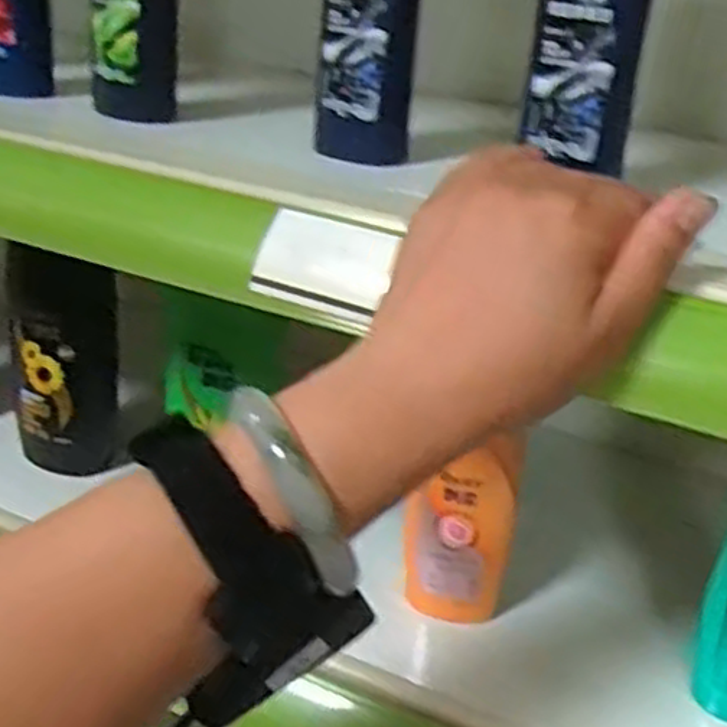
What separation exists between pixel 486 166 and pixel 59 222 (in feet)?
1.331

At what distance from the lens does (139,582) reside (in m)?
0.274

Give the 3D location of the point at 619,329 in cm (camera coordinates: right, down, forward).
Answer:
(8.7, -1.2, 31.9)

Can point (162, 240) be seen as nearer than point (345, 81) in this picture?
No

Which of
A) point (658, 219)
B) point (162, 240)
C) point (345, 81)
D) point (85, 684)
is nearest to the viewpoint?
point (85, 684)

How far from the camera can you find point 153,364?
2.032ft

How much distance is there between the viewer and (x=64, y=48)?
22.91 inches

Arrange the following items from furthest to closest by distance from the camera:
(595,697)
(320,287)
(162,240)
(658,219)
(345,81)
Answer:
(162,240), (595,697), (345,81), (320,287), (658,219)

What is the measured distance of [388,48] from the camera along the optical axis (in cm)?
45.4

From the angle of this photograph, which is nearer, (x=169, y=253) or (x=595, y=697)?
(x=595, y=697)

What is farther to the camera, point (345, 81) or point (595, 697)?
point (595, 697)

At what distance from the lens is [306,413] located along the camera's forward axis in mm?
308

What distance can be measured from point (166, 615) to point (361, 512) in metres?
0.066

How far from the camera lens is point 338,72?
467mm

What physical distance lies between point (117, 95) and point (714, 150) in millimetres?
385

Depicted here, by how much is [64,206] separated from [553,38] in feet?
1.244

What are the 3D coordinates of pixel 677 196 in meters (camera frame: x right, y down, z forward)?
(0.115, -0.061, 0.339)

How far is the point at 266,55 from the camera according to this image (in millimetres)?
854

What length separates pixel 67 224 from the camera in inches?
26.25

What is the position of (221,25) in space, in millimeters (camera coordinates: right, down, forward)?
(-122, -290, 783)

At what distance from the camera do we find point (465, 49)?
2.608 feet

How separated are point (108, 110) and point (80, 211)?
0.498 feet

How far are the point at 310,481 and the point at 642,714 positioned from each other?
0.328 metres
